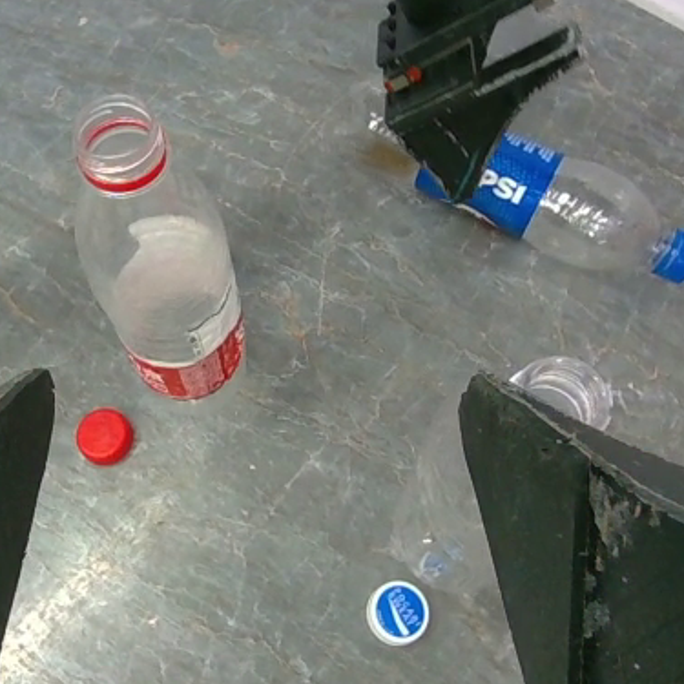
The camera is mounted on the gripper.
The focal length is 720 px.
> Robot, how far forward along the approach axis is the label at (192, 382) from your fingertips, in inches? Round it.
Approx. 5 inches.
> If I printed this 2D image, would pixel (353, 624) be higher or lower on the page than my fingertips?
Pixel (353, 624) is lower in the 2D image.
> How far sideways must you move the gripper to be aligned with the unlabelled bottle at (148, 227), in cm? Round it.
I'd say 4 centimeters left.
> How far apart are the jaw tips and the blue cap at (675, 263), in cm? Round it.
36 centimeters.
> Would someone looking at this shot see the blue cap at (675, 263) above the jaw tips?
Yes.
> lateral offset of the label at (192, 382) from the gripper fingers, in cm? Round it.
Best guess: 3 centimeters left.
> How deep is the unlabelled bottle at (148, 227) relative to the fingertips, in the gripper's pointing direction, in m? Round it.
Something like 0.11 meters.
